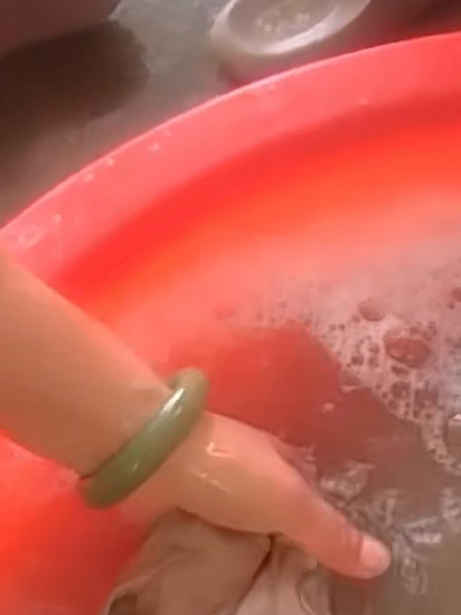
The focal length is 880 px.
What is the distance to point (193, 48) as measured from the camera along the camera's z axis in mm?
636

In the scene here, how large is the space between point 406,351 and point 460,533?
0.087 meters

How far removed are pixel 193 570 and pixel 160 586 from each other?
0.050 feet

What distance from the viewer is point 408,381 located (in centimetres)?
42.6

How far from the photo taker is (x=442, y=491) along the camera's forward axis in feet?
1.334

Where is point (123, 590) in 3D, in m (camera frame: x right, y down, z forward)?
(-0.046, 0.122, 0.402)

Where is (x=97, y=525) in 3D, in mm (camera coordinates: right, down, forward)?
(-58, 96, 409)

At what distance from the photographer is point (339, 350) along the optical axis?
432 mm

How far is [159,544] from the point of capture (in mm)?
405

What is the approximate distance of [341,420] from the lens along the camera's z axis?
1.397 ft

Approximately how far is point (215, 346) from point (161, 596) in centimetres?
11.5

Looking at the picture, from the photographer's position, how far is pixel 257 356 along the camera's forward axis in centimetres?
44.0

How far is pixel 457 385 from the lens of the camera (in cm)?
42.4

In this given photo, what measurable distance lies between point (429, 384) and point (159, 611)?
159mm

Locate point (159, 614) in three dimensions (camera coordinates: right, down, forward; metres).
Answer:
(-0.030, 0.132, 0.401)

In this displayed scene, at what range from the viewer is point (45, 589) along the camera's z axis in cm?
40.1
